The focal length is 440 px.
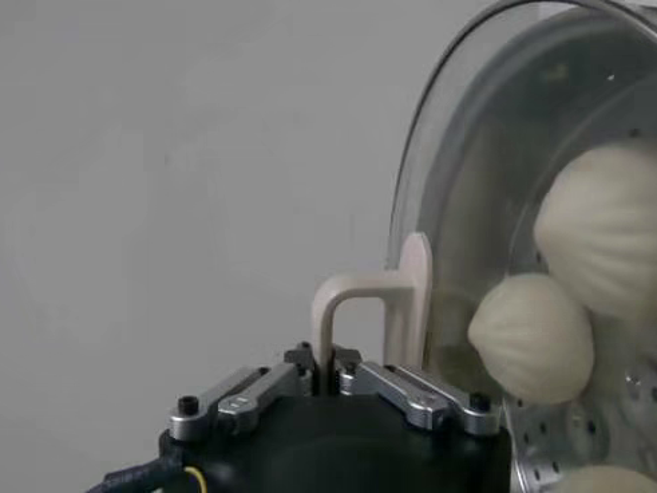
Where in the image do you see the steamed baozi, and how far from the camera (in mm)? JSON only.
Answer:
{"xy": [633, 228], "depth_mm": 180}

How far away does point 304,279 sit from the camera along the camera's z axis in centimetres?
52.4

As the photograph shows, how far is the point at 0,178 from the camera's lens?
0.487 meters

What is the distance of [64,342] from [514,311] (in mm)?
500

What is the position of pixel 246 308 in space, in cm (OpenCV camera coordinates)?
(-9.8, 7.4, 52.1)

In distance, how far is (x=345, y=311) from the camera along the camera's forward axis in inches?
21.05

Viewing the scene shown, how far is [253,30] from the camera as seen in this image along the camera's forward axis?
0.488 metres

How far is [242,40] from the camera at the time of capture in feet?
1.603

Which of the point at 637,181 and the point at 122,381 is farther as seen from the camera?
the point at 122,381

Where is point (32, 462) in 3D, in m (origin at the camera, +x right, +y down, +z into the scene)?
(-0.370, 0.270, 0.517)

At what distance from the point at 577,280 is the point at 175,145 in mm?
426

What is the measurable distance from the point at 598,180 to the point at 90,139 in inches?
19.52

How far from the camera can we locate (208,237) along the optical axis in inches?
20.07

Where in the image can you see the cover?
(454, 201)

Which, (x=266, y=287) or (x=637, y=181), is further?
(x=266, y=287)

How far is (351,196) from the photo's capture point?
52.1cm

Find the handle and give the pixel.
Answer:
(407, 315)

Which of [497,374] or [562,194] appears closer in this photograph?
[562,194]

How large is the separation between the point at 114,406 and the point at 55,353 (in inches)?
3.81

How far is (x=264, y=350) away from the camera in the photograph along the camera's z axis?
527mm
